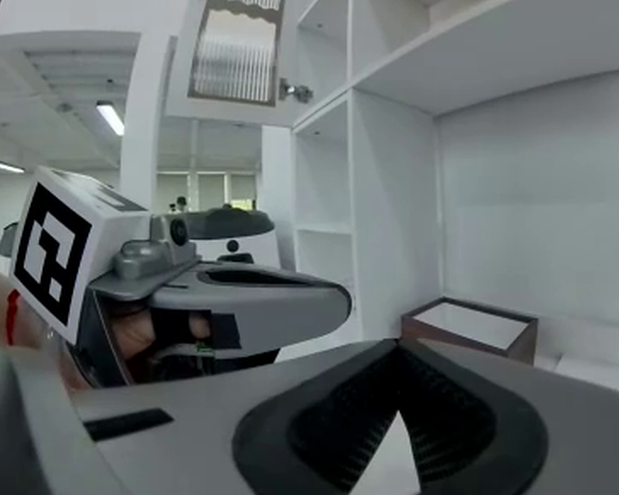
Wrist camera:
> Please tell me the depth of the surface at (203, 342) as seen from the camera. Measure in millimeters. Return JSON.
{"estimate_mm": 138}
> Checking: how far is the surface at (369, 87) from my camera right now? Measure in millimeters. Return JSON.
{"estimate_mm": 387}
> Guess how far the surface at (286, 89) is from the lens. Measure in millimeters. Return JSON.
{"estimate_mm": 619}
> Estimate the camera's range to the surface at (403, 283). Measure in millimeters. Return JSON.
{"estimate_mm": 484}
